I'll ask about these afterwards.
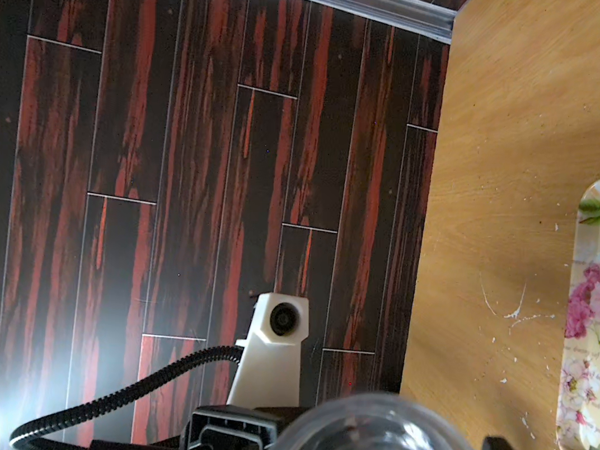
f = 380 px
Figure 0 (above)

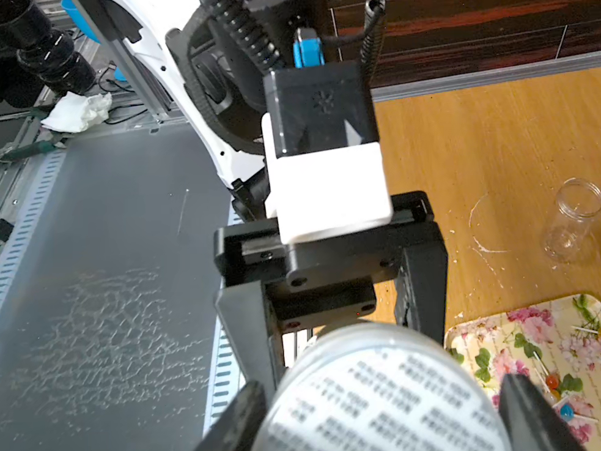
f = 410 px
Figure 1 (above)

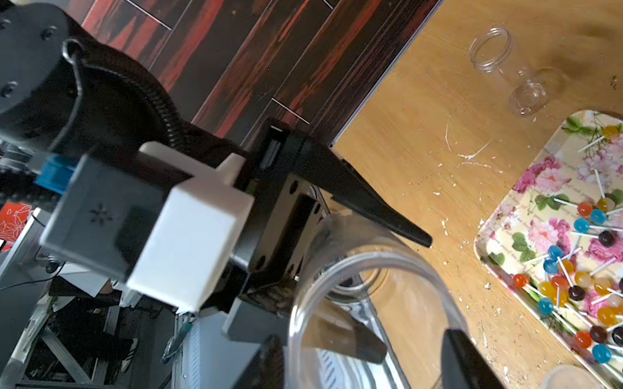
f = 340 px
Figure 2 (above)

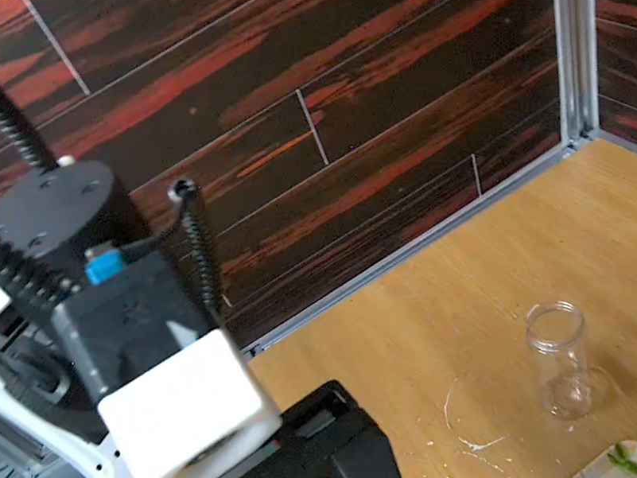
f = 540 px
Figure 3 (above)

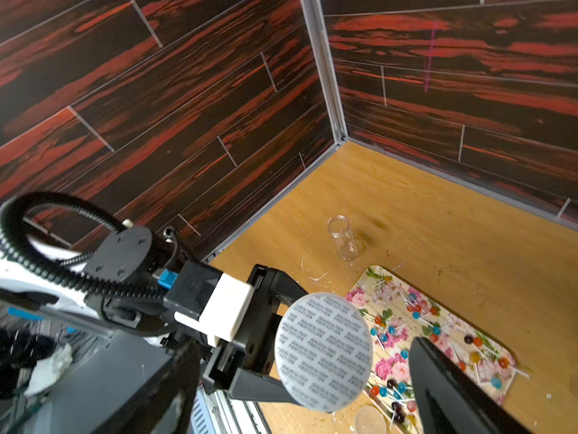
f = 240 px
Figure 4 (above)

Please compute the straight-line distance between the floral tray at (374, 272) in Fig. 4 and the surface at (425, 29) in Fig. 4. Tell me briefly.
Straight line: 500mm.
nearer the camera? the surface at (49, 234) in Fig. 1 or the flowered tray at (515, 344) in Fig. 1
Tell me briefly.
Going with the flowered tray at (515, 344) in Fig. 1.
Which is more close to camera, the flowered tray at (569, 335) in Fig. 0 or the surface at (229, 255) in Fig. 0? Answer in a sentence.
The flowered tray at (569, 335) in Fig. 0 is in front.
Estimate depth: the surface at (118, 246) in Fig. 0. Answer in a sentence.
The surface at (118, 246) in Fig. 0 sits about 748mm away.
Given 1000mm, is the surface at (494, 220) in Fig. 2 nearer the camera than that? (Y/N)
Y
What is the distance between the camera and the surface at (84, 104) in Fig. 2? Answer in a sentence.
I'd estimate 152mm.
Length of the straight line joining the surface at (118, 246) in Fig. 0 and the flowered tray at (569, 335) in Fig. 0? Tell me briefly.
Best guess: 721mm.
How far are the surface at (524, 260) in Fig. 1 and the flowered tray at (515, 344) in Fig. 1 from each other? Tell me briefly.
Looks like 115mm.
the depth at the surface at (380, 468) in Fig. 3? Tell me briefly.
166mm or so.
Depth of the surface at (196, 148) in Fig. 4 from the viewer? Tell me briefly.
Roughly 708mm.
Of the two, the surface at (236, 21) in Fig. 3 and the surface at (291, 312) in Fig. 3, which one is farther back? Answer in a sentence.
The surface at (291, 312) in Fig. 3 is further away.
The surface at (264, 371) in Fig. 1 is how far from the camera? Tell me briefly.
About 171mm.
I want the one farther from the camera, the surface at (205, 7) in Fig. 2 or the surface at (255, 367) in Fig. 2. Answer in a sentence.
The farther one is the surface at (205, 7) in Fig. 2.
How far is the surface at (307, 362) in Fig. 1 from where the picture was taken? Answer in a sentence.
The depth is 87mm.
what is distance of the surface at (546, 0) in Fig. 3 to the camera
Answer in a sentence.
That's 819mm.
